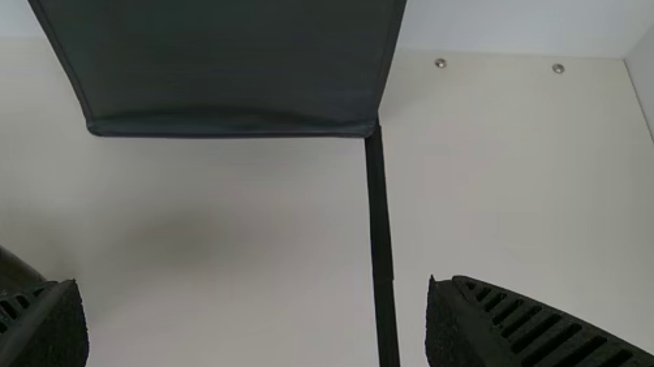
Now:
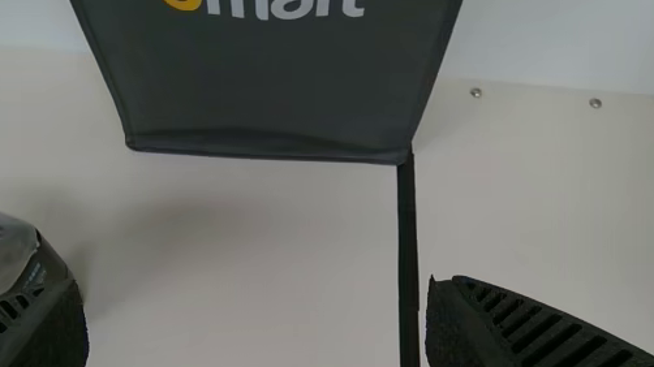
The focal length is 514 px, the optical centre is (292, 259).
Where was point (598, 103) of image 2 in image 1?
[561, 68]
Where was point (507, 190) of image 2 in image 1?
[475, 157]
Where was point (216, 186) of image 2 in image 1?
[183, 167]
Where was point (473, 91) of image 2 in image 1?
[437, 62]
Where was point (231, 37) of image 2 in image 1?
[184, 6]
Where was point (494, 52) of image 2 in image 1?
[455, 21]
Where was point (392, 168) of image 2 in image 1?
[360, 141]
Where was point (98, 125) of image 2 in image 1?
[58, 112]
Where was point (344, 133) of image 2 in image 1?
[309, 106]
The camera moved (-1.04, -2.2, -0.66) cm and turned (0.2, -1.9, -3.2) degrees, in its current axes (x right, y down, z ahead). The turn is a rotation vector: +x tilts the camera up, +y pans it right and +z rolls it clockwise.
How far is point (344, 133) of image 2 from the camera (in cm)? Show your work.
Match in image 1: (309, 106)
Lens distortion: small
Corrected for the turn = (309, 106) rotated by (-0.2, 1.9, 3.2) degrees = (335, 109)
Disparity in y = 109 - 133 = -24 px
Pixels from centre = 109 - 259 = -150 px
Depth = (focal length * move down - pixels from centre * move ahead) / disparity = (514 * (-2.2) - (-150) * (-0.66)) / (-24) = (-1130.8 - 99) / (-24) = -1229.8 / (-24) = 51.2 cm
